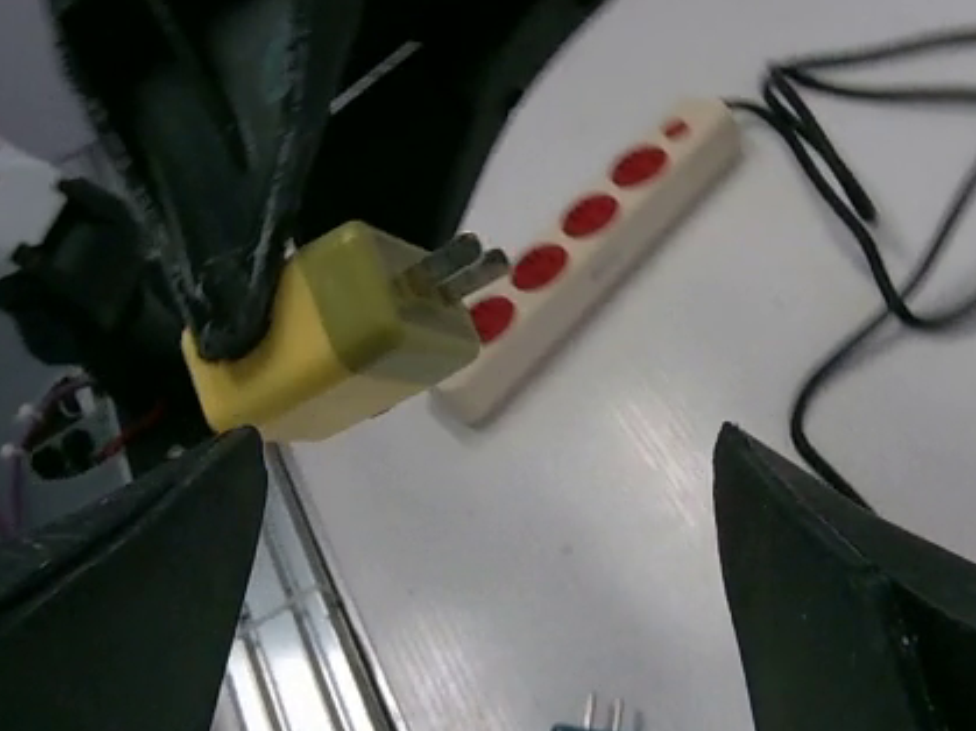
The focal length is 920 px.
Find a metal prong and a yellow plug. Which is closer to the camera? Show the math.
Metal prong: pixel (490, 268), depth: about 18.5 cm
Yellow plug: pixel (371, 327), depth: about 16.0 cm
Comparison: 16.0 < 18.5
Closer: yellow plug
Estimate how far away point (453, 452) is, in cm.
51.3
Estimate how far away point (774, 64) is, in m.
0.61
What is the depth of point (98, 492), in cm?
57.1
